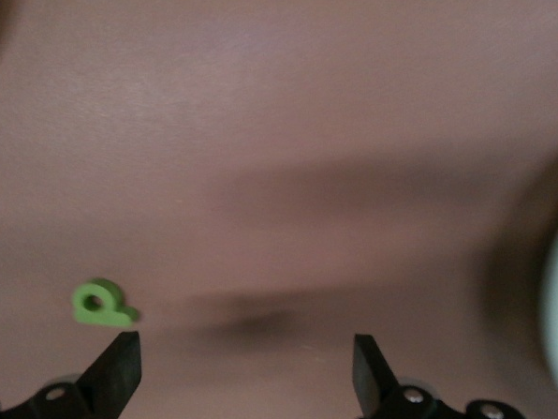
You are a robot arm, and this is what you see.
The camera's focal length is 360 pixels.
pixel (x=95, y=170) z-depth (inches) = 7.5
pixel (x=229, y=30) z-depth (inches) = 6.9
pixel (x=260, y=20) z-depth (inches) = 6.8
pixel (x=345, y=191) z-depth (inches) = 7.4
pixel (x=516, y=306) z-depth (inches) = 7.6
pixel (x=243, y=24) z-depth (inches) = 6.8
